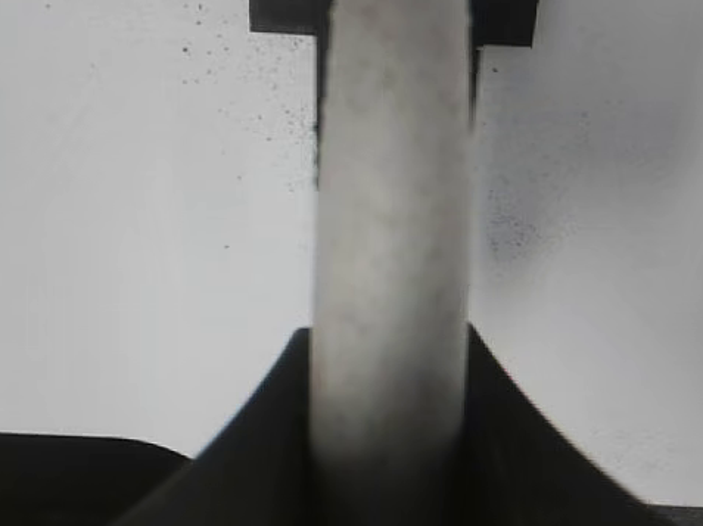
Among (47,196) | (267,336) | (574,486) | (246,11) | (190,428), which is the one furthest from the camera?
(190,428)

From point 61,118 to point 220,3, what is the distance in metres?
0.06

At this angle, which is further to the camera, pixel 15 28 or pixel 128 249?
pixel 128 249

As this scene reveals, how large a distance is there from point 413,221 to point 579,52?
138 millimetres

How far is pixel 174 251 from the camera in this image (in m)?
0.25

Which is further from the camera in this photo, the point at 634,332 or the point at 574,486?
the point at 634,332

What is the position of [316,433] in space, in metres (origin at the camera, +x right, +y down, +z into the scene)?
(-0.004, 0.022, 0.094)

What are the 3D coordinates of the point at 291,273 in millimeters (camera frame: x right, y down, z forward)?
(-21, 3, 248)

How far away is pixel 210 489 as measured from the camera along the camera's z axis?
77 millimetres

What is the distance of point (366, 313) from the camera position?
0.293ft

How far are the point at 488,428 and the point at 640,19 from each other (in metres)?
0.15

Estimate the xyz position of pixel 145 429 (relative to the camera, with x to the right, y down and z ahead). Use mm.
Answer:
(-80, 65, 291)

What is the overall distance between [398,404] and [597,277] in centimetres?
17.1

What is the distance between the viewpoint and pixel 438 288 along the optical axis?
90 millimetres

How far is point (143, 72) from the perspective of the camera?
21.4cm

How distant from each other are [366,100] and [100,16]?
0.480 feet

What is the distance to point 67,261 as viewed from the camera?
251 mm

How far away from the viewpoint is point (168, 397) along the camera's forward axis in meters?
0.28

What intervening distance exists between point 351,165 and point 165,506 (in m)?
0.04

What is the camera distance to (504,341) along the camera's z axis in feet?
0.85

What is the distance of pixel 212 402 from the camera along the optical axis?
28.2 centimetres

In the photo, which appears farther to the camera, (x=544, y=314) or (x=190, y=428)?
(x=190, y=428)

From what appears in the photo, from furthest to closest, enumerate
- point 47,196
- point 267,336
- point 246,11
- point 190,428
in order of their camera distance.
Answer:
point 190,428 → point 267,336 → point 47,196 → point 246,11
